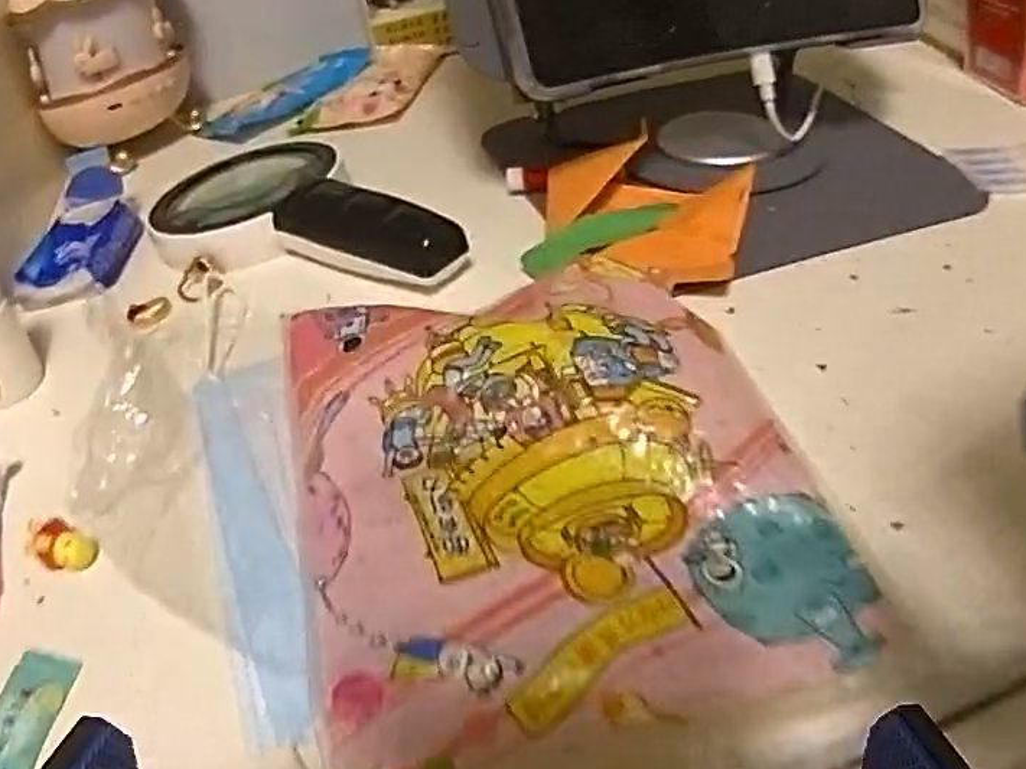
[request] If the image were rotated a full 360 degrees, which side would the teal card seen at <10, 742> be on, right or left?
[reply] left
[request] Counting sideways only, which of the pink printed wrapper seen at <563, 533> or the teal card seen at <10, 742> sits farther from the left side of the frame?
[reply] the pink printed wrapper
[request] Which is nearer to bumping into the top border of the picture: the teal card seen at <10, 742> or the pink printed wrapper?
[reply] the pink printed wrapper
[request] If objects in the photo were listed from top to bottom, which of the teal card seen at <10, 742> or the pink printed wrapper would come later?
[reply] the teal card
